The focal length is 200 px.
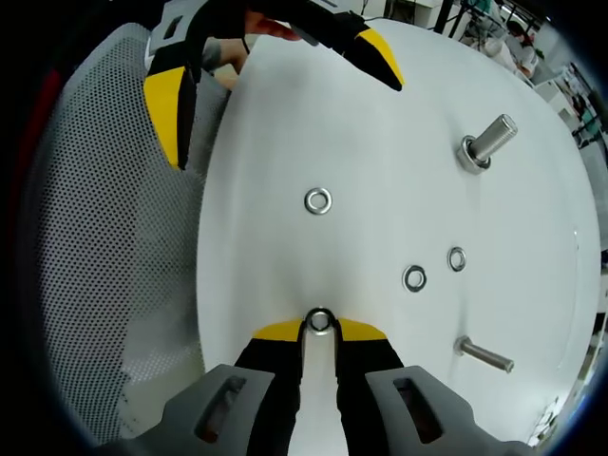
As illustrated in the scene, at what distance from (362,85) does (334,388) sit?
269 millimetres

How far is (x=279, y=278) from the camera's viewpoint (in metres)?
0.132

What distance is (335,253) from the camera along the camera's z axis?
0.132 metres

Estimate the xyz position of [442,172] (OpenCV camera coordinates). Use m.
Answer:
(0.111, -0.050, 0.138)

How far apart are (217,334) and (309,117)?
0.193m

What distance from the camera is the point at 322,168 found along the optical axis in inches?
5.69

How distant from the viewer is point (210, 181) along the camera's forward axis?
0.150m

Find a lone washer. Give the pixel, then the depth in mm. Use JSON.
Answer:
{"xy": [318, 200], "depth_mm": 140}

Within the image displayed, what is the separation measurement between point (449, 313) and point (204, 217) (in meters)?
0.206

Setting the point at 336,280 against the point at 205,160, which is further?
the point at 205,160

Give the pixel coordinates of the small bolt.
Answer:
(484,355)

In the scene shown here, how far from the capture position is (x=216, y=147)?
157 mm

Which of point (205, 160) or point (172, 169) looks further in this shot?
point (205, 160)

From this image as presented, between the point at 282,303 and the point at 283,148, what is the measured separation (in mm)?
117

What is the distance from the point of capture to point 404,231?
13.2 cm

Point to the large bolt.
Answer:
[486,142]

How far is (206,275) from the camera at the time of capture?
0.446 feet

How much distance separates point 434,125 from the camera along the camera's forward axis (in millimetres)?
148

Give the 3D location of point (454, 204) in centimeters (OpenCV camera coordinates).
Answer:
(11.7, -2.2, 13.2)
